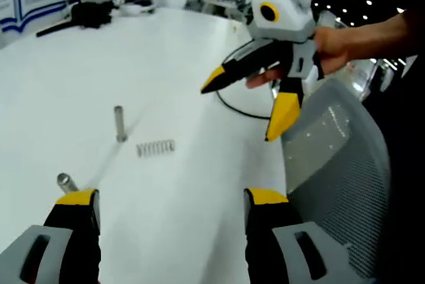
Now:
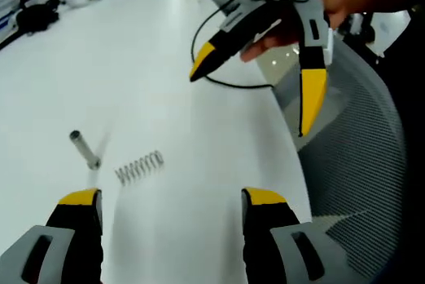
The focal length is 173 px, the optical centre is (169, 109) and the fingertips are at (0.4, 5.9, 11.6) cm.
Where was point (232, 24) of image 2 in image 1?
[243, 55]
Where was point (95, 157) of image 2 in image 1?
[124, 133]
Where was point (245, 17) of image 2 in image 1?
[254, 51]
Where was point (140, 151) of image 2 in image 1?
[160, 136]
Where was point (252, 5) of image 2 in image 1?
[261, 42]
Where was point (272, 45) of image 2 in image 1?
[272, 77]
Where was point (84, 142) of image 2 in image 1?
[122, 116]
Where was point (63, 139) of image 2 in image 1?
[100, 116]
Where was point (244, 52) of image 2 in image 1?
[250, 80]
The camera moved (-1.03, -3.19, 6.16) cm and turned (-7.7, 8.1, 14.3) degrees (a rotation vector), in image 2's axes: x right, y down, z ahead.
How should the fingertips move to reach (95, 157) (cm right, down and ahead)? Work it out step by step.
Match in image 1: (124, 133)
Lens distortion: too large to triangulate
Estimated depth: about 17.2 cm
Right of the camera: about -8.0 cm
Down from the camera: about 5.2 cm
From the fingertips = (right, down, depth) - fingertips = (-8.0, 5.2, 17.2) - (0.4, 5.9, 11.6) = (-8.4, -0.7, 5.6) cm
Is that point where the fingertips would close? no
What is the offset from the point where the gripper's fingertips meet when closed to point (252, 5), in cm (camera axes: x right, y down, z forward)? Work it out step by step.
Match in image 1: (261, 42)
Lens distortion: too large to triangulate
Estimated depth: about 15.1 cm
Right of the camera: about 9.4 cm
Down from the camera: about -11.7 cm
From the fingertips = (right, down, depth) - fingertips = (9.4, -11.7, 15.1) - (0.4, 5.9, 11.6) = (9.0, -17.6, 3.5) cm
Is that point where the fingertips would close? no
